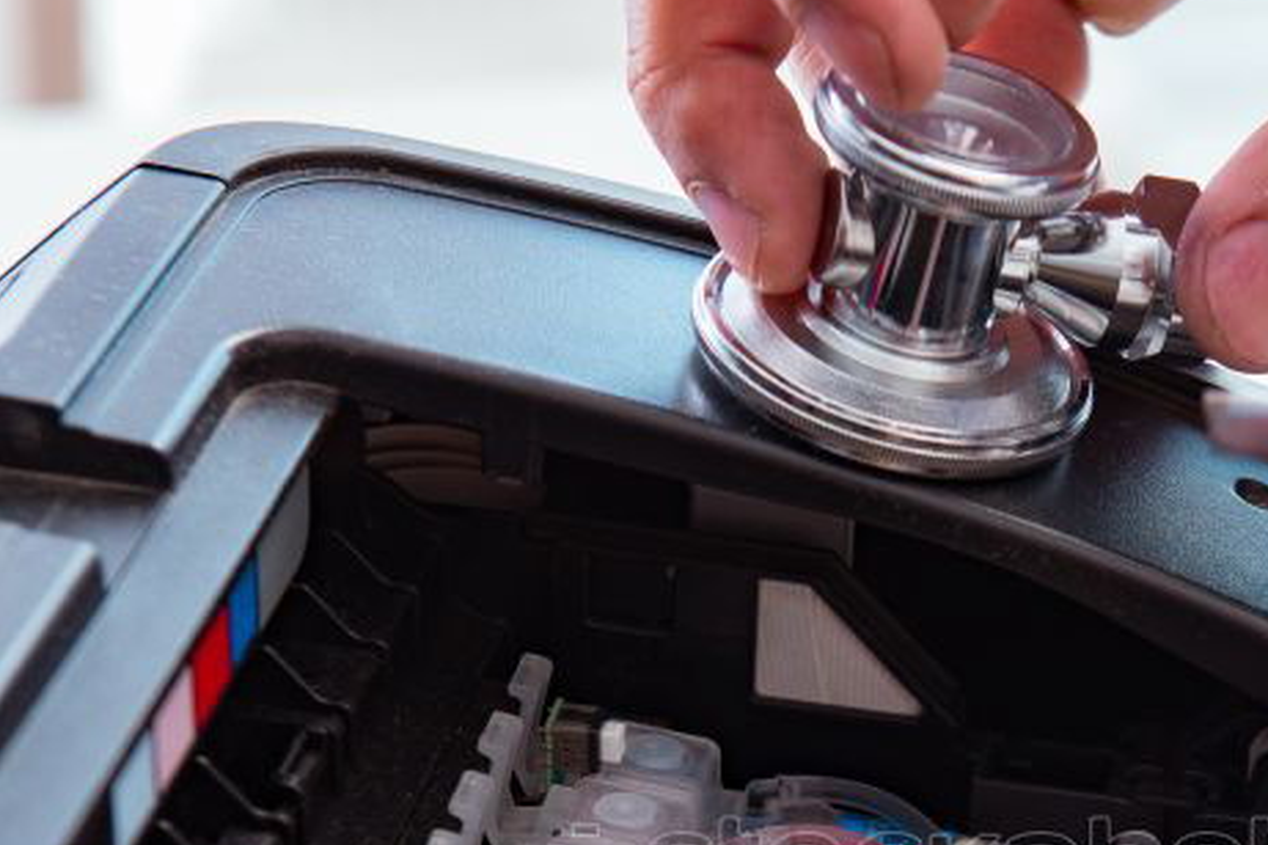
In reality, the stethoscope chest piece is 47 millimeters wide.
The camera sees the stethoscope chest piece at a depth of 528 millimeters.
